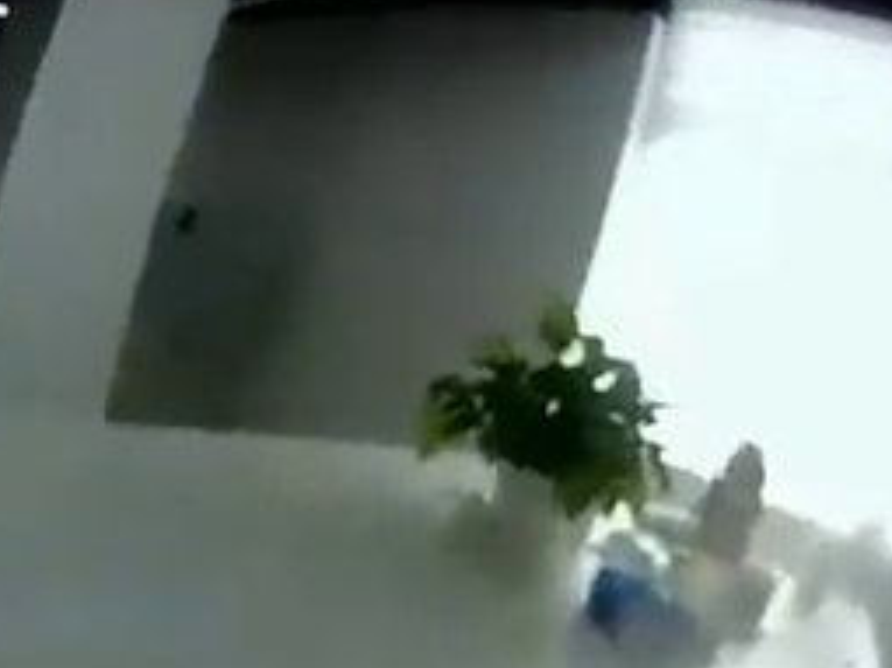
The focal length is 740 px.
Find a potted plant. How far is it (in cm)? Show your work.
Location: (550, 407)
Endpoints: (483, 345), (603, 513)
Span in the image = √((603 − 483)² + (513 − 345)²) = 206 px
Actual span ≈ 30.8 cm
Depth = focal length × actual span / span in the image = 740 × 30.8 / 206 = 110.6 cm
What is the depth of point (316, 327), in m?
2.886
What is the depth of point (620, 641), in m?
0.800
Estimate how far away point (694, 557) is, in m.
0.896
